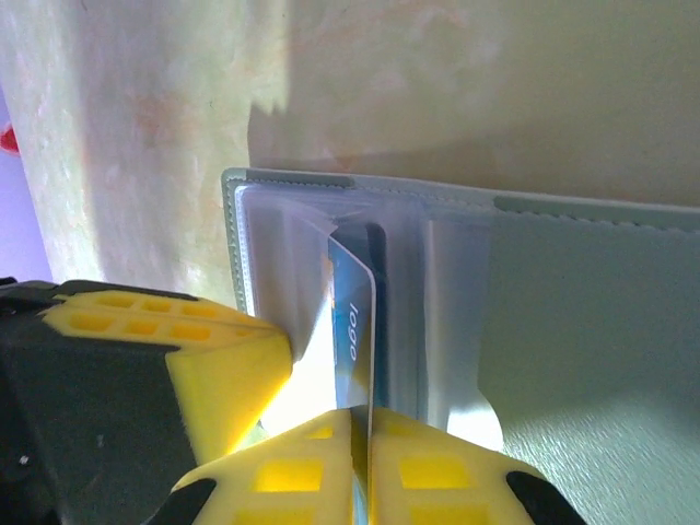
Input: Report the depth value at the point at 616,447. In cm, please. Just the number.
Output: 7.8
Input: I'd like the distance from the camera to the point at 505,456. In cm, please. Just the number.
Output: 6.8
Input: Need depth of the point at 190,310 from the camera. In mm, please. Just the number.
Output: 132
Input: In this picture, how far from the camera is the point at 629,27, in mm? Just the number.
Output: 65
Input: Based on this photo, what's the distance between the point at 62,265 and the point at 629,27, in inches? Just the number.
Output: 19.5
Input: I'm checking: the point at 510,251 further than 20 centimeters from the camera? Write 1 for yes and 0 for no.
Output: 0
